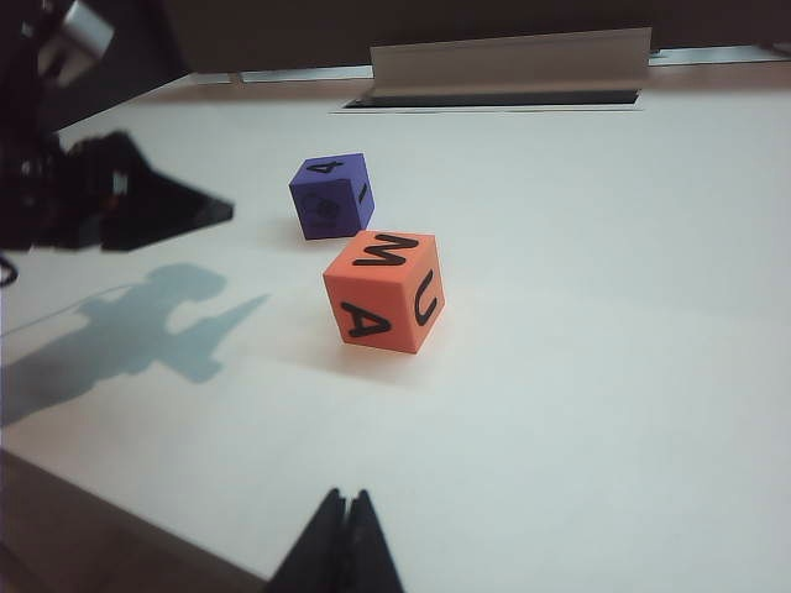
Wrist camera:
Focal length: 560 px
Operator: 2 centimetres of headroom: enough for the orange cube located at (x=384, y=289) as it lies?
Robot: No.
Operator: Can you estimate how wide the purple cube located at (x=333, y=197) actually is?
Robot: Approx. 6 centimetres.
